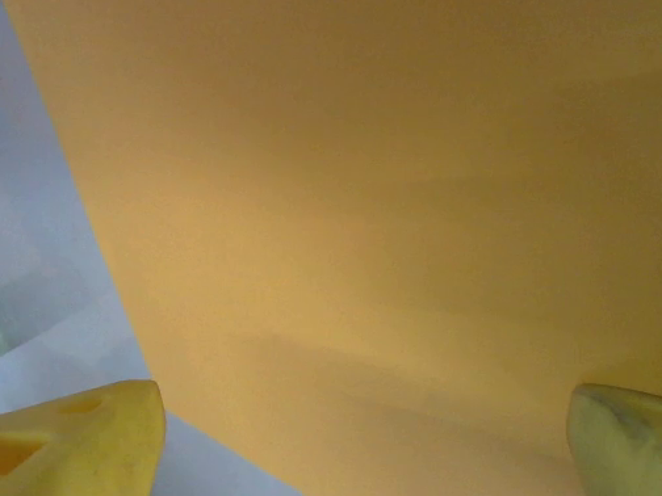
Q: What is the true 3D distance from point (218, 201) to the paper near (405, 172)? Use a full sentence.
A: A straight line from point (218, 201) to the paper near (405, 172) would be 57 millimeters long.
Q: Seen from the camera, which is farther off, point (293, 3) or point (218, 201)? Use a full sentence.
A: Between point (218, 201) and point (293, 3), the one that lies farther from the camera is point (218, 201).
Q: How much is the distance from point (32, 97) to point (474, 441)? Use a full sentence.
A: The direct distance between point (32, 97) and point (474, 441) works out to 164 millimeters.
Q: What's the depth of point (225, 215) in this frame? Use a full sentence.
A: The distance between the camera and point (225, 215) comes out to 131 millimeters.
